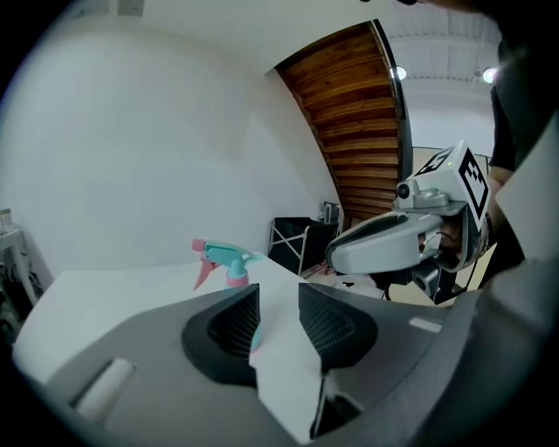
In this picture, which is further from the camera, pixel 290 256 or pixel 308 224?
pixel 308 224

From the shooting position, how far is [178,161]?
0.798m

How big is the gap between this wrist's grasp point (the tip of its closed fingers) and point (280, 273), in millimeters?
367

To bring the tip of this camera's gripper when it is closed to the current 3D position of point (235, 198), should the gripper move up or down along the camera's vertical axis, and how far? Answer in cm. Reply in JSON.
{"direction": "up", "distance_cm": 24.8}

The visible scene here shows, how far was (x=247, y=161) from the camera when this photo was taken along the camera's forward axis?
1202 millimetres

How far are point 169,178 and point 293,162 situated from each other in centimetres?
136.9

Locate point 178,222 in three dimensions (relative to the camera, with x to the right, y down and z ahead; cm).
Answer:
(-78.8, 2.4, 89.2)

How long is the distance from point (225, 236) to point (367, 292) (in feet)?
6.080

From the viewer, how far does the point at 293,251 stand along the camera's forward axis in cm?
131.8

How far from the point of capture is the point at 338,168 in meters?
2.284

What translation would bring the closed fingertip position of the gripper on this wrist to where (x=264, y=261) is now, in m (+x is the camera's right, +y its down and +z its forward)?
(-0.068, 0.121, 0.417)

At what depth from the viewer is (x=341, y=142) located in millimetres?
1784

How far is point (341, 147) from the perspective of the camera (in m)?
1.789

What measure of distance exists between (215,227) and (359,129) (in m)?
2.078

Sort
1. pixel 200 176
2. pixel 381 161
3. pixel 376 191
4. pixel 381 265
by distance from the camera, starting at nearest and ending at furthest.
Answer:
pixel 381 265, pixel 200 176, pixel 381 161, pixel 376 191

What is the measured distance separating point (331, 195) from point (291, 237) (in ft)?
5.396

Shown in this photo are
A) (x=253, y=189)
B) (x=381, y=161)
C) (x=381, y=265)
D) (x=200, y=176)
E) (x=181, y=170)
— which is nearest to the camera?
(x=381, y=265)

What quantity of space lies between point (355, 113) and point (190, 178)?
1934 millimetres

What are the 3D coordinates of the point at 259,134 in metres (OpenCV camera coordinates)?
(-0.196, -0.883, 1.217)

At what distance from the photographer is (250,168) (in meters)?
1.240

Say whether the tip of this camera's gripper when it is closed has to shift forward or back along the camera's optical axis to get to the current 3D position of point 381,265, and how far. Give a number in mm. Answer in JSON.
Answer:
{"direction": "back", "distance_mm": 25}

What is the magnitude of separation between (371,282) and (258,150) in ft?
7.647

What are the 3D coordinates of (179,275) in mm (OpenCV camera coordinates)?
(-306, 174, 331)

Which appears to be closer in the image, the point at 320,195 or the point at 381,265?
the point at 381,265

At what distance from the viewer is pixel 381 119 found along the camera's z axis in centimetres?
114.5

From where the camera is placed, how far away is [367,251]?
0.090 metres

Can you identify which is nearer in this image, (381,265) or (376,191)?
(381,265)
